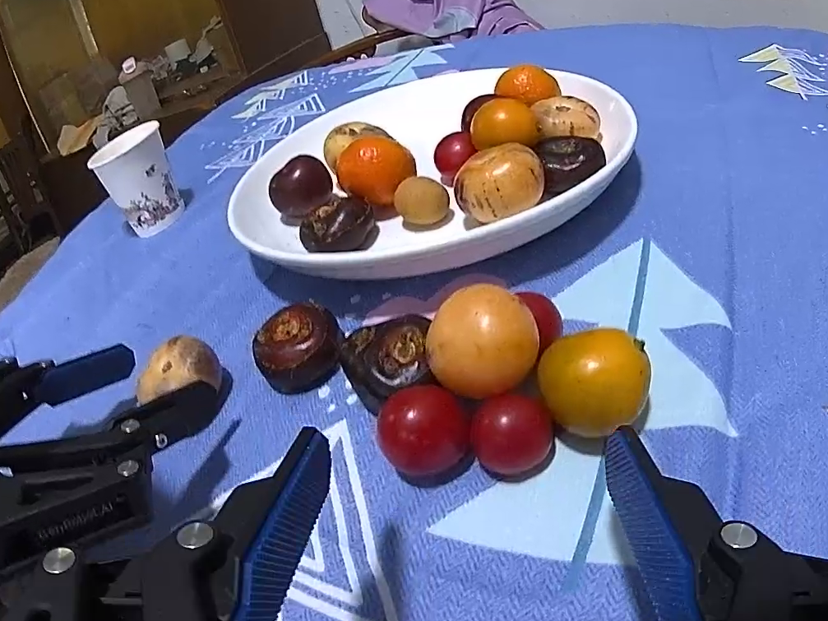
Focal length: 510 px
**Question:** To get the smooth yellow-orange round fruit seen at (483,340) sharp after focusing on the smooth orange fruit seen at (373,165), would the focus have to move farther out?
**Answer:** No.

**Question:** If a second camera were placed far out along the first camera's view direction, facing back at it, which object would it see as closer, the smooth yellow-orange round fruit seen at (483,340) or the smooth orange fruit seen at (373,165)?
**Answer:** The smooth orange fruit.

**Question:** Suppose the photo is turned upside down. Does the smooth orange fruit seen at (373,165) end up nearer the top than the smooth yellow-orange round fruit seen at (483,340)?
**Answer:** No.

